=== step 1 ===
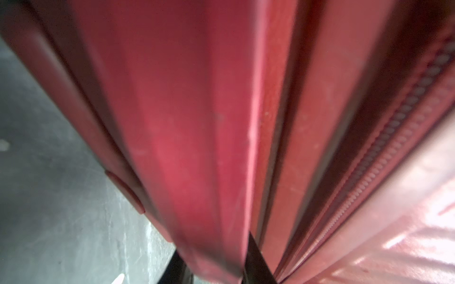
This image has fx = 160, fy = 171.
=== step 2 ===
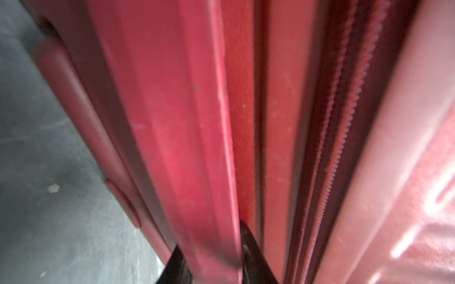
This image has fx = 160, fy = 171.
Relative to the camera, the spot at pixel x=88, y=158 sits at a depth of 10.0 centimeters.
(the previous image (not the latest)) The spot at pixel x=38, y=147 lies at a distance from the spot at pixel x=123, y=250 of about 9.1 centimeters.
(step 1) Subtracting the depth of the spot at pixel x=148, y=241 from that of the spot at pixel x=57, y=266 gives -6.9 centimeters.
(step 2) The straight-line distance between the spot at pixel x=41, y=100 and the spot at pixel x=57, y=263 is 8.1 centimeters.
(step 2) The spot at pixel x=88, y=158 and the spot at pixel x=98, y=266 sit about 7.0 centimeters from each other.
